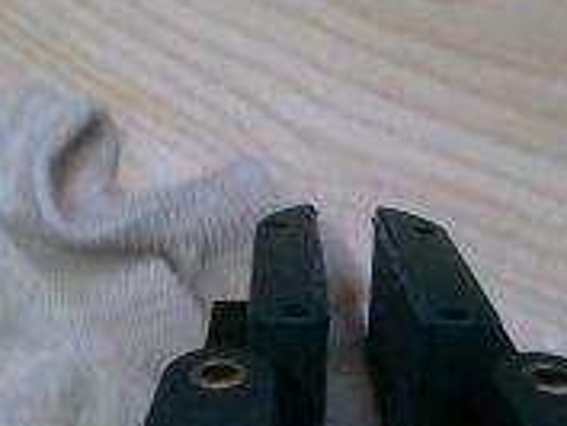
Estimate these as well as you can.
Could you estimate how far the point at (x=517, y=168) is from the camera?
roughly 5.4 inches
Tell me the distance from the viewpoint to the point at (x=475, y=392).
roughly 2.9 inches
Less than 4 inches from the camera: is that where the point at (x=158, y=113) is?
no
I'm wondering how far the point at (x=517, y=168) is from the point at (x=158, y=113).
roughly 2.9 inches
